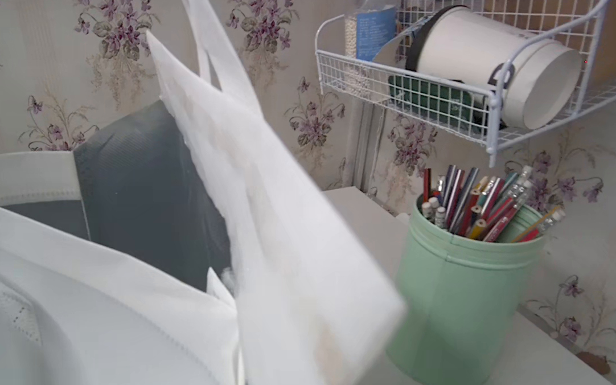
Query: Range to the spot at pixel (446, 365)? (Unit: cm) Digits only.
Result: 37.8
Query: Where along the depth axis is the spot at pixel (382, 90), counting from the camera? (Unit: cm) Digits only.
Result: 48.3
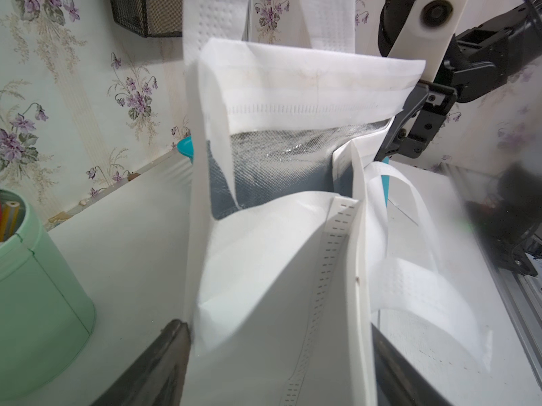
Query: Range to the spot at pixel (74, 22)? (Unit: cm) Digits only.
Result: 35.4
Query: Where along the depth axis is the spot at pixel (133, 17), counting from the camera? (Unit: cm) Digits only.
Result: 35.5
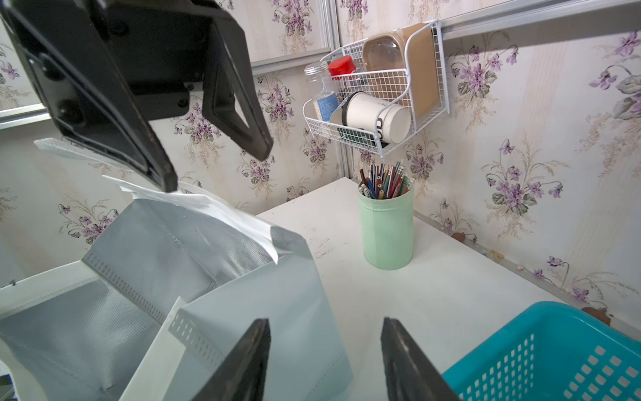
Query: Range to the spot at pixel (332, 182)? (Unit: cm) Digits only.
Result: 84.0
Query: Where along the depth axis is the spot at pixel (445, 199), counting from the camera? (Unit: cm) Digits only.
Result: 55.4
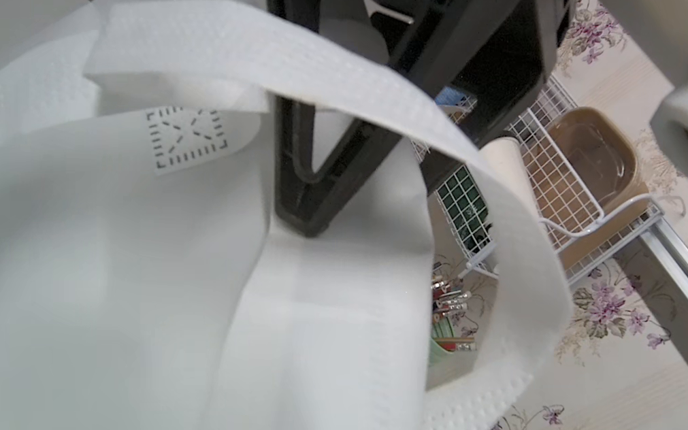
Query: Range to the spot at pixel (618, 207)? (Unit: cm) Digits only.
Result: 41.1
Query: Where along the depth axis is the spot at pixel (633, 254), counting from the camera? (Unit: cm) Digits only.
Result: 51.2
